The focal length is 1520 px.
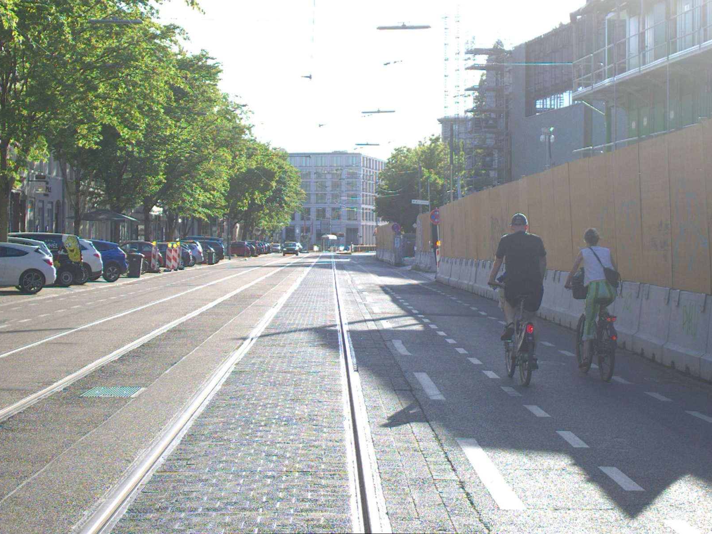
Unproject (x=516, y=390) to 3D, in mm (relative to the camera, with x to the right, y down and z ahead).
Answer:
(1684, 1287, 16012)

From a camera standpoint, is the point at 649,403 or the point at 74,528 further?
the point at 649,403

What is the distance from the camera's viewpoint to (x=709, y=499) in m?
9.21

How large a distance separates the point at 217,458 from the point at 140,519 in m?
2.30

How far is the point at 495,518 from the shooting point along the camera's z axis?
8456 mm

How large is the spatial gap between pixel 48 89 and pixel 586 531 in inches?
1577

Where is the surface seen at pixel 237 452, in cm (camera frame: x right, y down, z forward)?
(-84, 131, 1086)

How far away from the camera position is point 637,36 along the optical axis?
144 ft

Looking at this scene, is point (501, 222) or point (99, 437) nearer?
point (99, 437)

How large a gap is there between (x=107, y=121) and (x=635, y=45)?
1794 centimetres

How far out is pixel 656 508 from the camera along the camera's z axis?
888 centimetres

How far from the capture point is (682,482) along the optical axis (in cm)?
991

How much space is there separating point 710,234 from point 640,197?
177 inches

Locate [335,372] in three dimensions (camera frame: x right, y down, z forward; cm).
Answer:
(-23, 118, 1709)

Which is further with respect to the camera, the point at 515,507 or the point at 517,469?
the point at 517,469

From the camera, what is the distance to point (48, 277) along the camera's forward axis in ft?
148

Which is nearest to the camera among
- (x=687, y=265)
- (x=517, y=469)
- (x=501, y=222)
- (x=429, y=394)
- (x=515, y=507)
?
(x=515, y=507)

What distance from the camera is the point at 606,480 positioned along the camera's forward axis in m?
9.84

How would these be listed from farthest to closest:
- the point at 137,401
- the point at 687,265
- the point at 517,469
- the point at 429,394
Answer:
1. the point at 687,265
2. the point at 429,394
3. the point at 137,401
4. the point at 517,469

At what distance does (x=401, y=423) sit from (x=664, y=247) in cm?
956

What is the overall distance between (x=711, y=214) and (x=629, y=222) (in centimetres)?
540

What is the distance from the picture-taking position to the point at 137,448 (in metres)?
11.0

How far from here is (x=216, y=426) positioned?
12.3 metres
